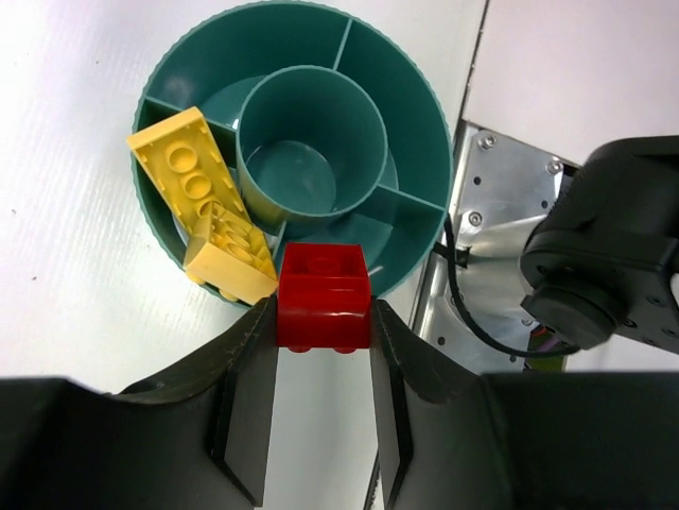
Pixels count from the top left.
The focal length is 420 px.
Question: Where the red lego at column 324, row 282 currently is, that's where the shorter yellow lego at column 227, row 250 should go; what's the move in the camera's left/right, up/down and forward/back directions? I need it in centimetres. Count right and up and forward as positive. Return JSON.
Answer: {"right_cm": 3.8, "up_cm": -1.1, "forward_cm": -1.2}

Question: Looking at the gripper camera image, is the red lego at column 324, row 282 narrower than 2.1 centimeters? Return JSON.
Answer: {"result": false}

